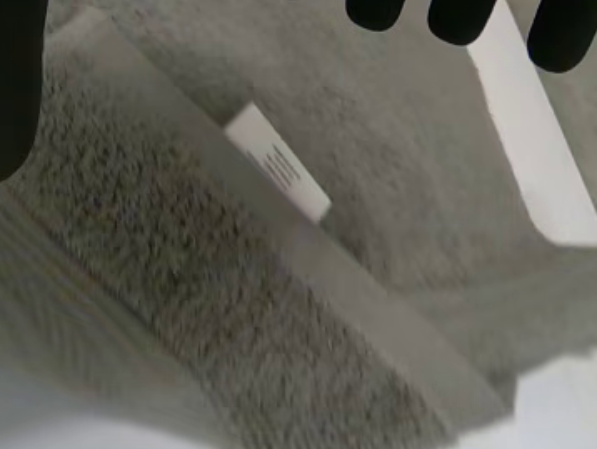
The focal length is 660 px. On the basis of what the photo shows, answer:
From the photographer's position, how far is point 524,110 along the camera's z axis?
0.48 m

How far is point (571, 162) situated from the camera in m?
0.52

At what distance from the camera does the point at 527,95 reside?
49.9 centimetres

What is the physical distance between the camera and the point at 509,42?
516 mm

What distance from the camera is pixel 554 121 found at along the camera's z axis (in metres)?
0.52

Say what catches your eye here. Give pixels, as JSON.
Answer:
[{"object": "white label", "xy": [277, 162]}]

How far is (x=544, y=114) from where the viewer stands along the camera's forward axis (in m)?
0.51

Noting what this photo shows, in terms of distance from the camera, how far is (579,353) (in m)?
0.38
